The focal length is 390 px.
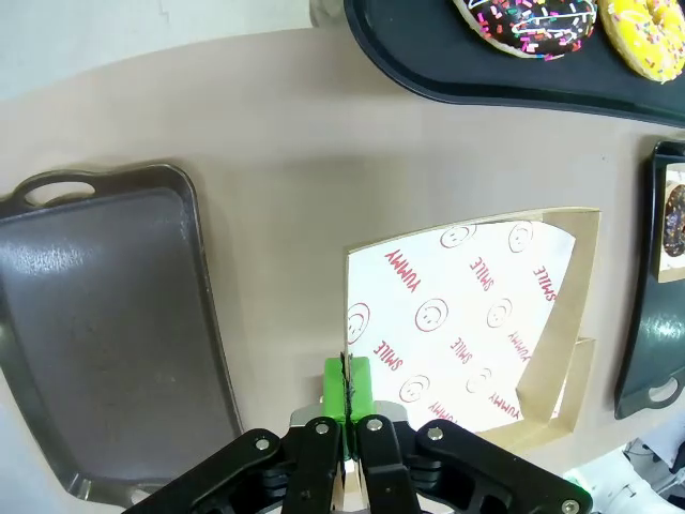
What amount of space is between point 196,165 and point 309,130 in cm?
10.1

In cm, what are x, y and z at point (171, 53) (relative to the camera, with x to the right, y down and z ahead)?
(-14.8, -18.1, 27.9)

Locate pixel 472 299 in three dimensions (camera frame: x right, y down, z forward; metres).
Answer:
(0.061, 0.017, 0.174)

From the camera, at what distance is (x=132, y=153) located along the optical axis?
0.971ft

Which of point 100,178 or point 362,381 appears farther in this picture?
point 100,178

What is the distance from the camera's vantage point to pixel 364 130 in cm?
31.6

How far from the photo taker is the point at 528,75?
0.315 m

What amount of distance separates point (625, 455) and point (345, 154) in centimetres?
88.5

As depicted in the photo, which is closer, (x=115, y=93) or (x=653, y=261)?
(x=115, y=93)

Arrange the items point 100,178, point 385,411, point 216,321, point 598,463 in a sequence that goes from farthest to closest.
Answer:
1. point 598,463
2. point 216,321
3. point 100,178
4. point 385,411

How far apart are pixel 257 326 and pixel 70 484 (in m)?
0.373

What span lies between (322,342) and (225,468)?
0.275m

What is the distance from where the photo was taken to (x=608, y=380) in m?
0.433

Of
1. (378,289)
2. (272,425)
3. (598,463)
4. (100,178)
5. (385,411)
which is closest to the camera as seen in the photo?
(385,411)

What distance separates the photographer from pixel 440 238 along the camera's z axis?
0.156 m

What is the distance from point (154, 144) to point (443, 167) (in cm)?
25.5

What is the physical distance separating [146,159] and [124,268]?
0.332 ft

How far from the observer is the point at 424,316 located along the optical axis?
0.169 m

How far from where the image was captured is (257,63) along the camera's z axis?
0.956ft

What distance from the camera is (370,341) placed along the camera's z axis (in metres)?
0.165

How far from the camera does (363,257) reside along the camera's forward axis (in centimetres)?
14.6

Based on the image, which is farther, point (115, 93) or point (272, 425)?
point (272, 425)

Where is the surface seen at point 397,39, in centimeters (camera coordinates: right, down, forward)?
(4.8, -19.3, 29.5)
